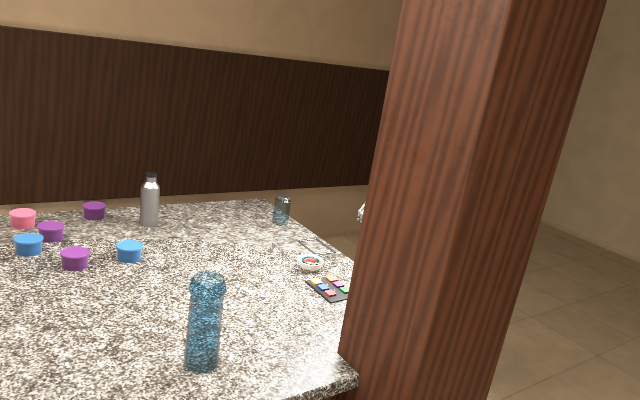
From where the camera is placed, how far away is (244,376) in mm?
1770

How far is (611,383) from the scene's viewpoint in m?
3.673

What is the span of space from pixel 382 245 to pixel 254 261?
1069 mm

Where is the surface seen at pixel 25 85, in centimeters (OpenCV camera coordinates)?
(-195.5, -76.0, 339.8)

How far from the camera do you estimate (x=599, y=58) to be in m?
6.472

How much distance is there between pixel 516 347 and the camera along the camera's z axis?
394.5 centimetres

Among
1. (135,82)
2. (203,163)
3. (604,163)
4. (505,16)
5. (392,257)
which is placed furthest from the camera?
(604,163)

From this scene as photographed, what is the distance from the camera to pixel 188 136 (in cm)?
415.8

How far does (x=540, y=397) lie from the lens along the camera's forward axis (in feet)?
11.131

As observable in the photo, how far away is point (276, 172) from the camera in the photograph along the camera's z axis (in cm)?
476.0

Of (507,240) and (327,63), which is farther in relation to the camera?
(327,63)

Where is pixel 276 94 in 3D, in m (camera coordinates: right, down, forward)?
(-0.381, -0.924, 4.482)

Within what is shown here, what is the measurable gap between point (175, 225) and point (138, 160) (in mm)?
1306

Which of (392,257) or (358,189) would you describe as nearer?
(392,257)

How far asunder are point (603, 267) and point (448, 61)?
17.805 feet

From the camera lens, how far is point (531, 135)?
153.2 centimetres

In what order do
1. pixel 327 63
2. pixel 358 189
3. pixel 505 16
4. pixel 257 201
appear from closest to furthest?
pixel 505 16 < pixel 257 201 < pixel 327 63 < pixel 358 189

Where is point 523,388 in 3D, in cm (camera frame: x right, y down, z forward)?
(137.5, 127.4, 345.9)

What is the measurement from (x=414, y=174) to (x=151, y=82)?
2.861m

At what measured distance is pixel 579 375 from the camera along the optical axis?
12.169ft

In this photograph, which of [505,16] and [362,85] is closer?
[505,16]

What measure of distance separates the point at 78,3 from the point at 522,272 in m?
3.285

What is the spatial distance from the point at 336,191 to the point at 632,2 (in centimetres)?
430.2
